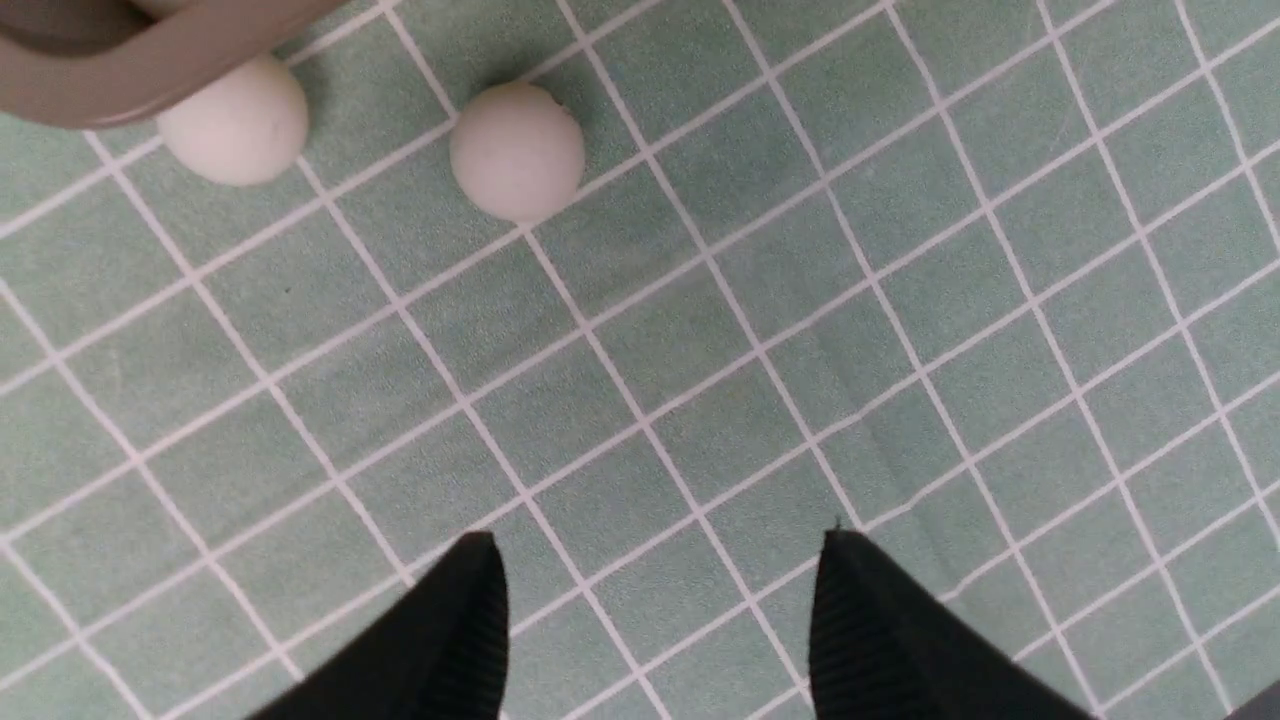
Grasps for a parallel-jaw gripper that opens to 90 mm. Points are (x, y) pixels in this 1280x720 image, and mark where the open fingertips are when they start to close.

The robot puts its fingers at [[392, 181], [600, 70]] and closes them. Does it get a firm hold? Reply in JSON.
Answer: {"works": true}

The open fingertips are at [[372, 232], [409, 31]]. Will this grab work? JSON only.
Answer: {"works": false, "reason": "misses"}

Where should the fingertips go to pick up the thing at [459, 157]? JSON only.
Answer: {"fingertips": [[420, 129], [611, 186]]}

